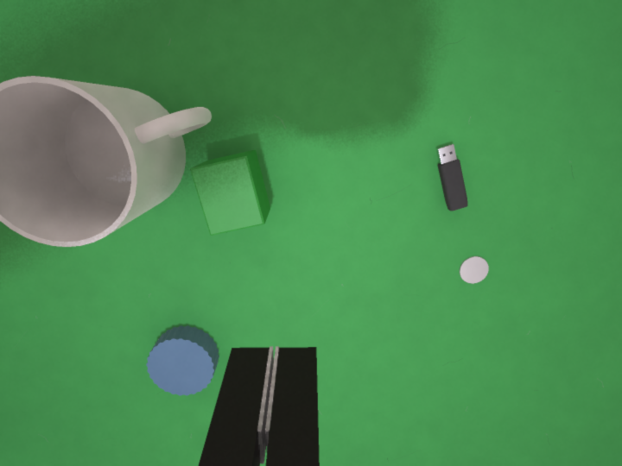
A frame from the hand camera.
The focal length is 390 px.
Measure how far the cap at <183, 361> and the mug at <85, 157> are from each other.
7.1 in
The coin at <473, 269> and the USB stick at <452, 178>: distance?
3.3 in
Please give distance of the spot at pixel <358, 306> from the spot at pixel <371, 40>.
8.3 in
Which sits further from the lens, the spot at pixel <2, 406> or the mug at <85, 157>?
the spot at pixel <2, 406>
